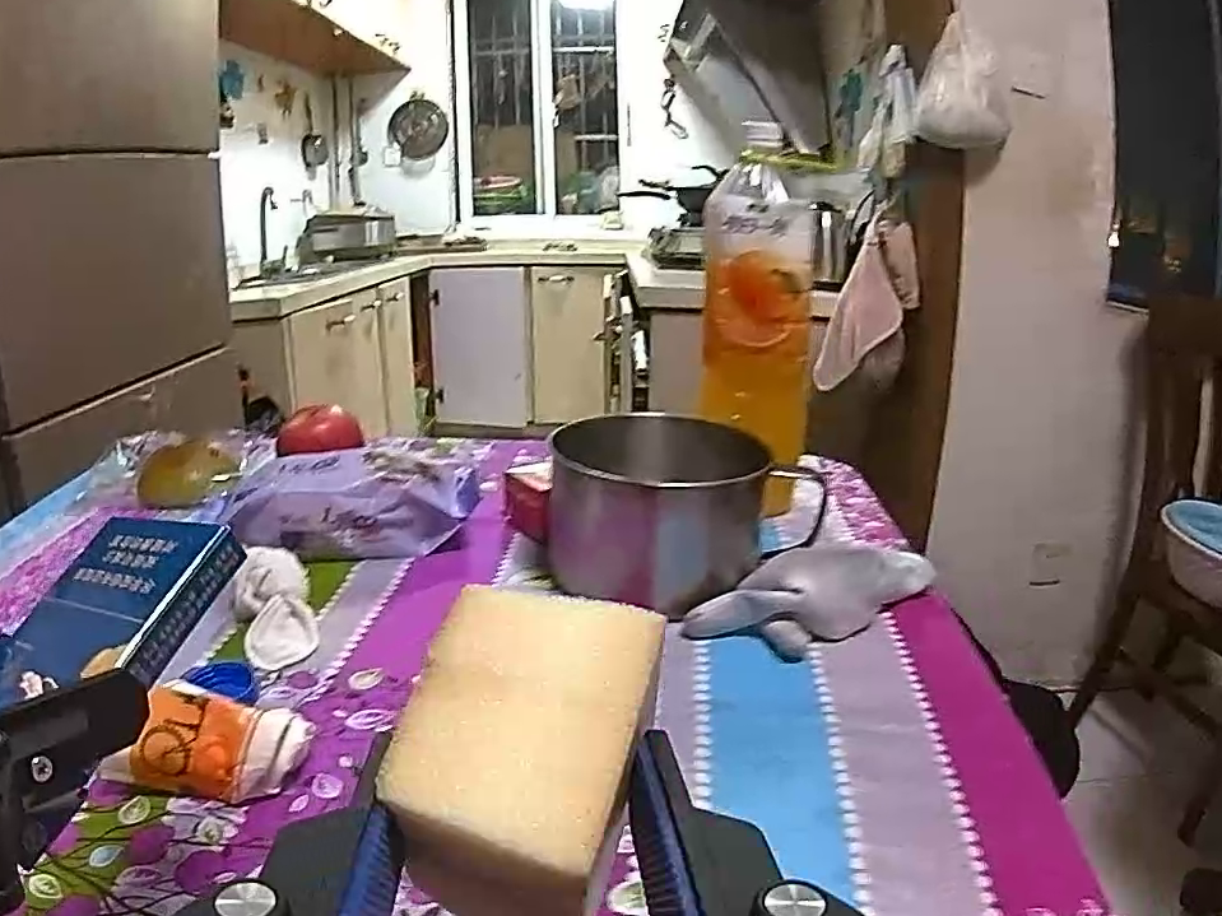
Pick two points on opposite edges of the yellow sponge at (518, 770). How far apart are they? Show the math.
True span ≈ 3.2 cm
Edge pixels: (390, 736), (624, 799)
Span in the image = sqrt((624 - 390)^2 + (799 - 736)^2) = 242 px
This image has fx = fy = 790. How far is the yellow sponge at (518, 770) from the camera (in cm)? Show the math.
Distance = focal length * true span / span in the image = 790 * 3.2 / 242 = 10.4 cm
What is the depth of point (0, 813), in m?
0.096
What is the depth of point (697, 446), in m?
0.518
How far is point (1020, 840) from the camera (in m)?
0.271
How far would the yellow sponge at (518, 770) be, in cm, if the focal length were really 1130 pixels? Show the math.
Distance = focal length * true span / span in the image = 1130 * 3.2 / 242 = 14.9 cm
